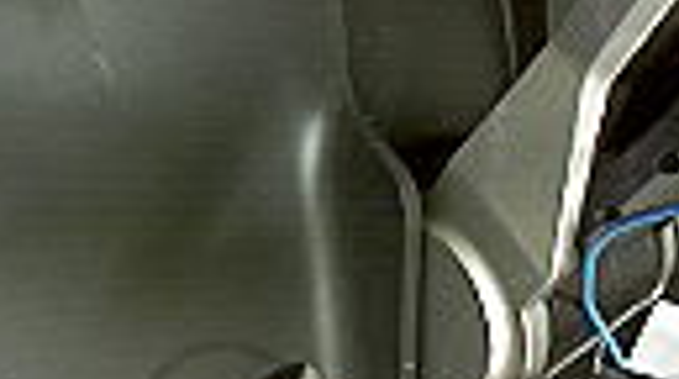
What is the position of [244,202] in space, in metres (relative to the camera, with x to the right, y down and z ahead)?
(-0.044, 0.006, 0.225)

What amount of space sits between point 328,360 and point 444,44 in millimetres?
226

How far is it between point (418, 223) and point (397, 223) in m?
0.01

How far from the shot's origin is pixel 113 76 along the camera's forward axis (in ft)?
0.62

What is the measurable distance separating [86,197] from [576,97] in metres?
0.20

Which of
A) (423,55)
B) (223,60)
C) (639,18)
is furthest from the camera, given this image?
(423,55)

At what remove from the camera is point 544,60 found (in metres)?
0.19

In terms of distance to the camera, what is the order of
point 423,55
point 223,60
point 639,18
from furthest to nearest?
1. point 423,55
2. point 223,60
3. point 639,18

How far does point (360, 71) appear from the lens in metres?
0.29

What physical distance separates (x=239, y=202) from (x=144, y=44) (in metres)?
0.08

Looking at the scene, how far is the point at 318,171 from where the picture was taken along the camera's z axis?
240 mm

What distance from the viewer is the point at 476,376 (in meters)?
0.23

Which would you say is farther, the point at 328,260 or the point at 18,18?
the point at 328,260

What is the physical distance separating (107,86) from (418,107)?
198mm

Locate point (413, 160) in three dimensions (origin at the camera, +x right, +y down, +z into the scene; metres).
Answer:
(0.051, -0.020, 0.325)

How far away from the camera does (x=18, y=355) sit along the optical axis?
18.0 cm

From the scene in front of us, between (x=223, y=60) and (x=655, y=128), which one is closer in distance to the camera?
(x=655, y=128)

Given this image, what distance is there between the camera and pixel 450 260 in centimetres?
22.7

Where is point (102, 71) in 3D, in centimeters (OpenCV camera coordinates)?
(-9.1, -4.5, 18.8)

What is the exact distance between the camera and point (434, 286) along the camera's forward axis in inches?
9.45

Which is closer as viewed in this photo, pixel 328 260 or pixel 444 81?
pixel 328 260

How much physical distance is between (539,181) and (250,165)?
0.428 feet

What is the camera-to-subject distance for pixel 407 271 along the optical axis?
23.3 centimetres
